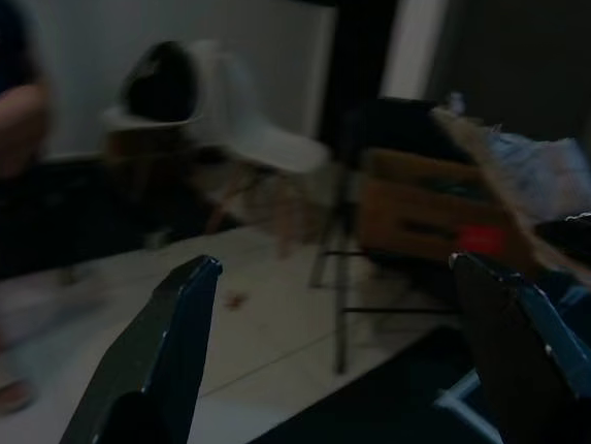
The picture puts the surface at (170, 307) at a depth of 80 mm.
From the surface at (170, 307) to the surface at (192, 397) it is 19 mm.
The camera sees the surface at (96, 393) at a depth of 65 mm.
Measured from the camera, the surface at (285, 418) is 1007 mm away.
Between the surface at (96, 393) and the surface at (392, 251), the distance is 1002 mm.
The distance between the lens and the surface at (192, 397) is 83 mm.
Looking through the camera, the surface at (32, 130) is about 982 mm away.
